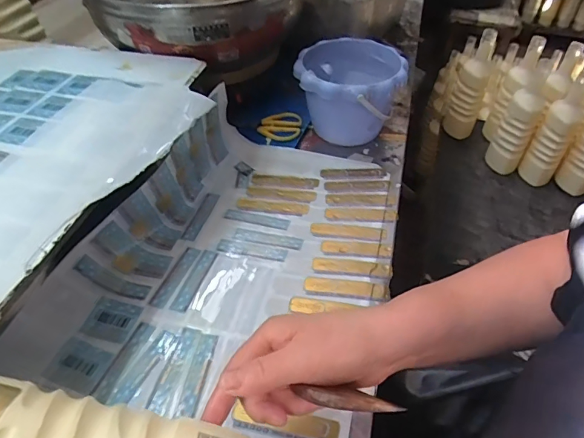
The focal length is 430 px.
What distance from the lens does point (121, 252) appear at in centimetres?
48.5

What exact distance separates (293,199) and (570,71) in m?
0.817

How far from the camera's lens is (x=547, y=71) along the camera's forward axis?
0.889 m

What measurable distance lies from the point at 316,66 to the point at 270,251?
0.332 meters

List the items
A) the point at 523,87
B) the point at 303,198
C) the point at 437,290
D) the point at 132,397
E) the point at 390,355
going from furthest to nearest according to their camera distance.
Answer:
the point at 523,87
the point at 303,198
the point at 132,397
the point at 437,290
the point at 390,355

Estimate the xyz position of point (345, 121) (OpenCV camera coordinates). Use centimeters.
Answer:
(7.7, -13.8, 60.8)

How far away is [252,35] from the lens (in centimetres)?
57.7

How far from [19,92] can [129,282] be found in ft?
0.856

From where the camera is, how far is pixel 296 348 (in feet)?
0.920

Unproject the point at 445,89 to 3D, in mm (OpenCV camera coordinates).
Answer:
(518, -436, 1428)

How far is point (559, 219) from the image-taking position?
91.0 cm

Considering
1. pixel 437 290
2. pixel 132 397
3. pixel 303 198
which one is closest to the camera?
pixel 437 290

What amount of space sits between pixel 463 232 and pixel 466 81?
37.7 centimetres

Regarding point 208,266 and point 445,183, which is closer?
point 208,266

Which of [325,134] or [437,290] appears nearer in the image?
[437,290]

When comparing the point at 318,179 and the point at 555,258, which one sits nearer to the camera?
the point at 555,258

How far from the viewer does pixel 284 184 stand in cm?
58.4

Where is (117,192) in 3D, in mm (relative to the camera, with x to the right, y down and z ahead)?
(-160, -25, 407)

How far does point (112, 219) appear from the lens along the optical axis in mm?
469

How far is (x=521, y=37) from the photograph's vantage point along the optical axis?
1.999 meters

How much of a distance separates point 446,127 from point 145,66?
2.675 ft

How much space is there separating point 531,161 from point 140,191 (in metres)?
0.844

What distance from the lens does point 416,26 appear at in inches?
38.06
